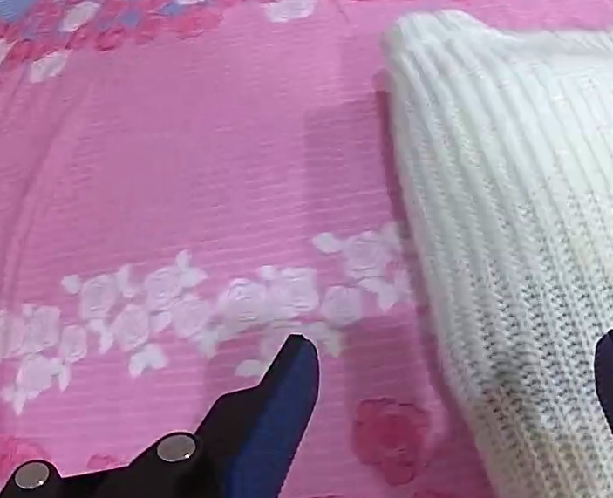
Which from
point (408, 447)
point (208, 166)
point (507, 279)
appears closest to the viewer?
point (507, 279)

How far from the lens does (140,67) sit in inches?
13.69

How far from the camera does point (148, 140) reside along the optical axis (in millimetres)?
317

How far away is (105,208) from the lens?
299 mm

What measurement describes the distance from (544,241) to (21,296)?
27.6cm

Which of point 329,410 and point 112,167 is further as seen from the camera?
point 112,167

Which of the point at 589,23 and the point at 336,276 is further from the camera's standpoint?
the point at 589,23

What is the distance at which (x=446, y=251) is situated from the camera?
8.15 inches

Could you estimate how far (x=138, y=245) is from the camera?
0.937 ft

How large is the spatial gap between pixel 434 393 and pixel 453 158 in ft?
0.342

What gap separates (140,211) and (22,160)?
0.114 m

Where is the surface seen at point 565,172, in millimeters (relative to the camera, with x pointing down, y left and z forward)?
(-29, -99, 188)

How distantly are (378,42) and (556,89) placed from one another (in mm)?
152

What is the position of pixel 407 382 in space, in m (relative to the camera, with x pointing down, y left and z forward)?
(0.060, -0.043, 0.233)

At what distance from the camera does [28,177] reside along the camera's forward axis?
31.8cm

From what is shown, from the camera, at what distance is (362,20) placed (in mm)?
337

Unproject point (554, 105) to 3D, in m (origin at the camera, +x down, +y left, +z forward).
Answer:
(-0.060, -0.102, 0.200)

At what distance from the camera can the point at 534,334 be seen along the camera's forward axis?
0.573ft

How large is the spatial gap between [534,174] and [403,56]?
0.091 m

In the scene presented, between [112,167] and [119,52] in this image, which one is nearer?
[112,167]

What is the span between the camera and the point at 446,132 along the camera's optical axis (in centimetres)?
21.5

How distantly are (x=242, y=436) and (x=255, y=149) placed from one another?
0.748 ft

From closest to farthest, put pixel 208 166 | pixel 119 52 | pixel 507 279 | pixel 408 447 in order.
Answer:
pixel 507 279
pixel 408 447
pixel 208 166
pixel 119 52
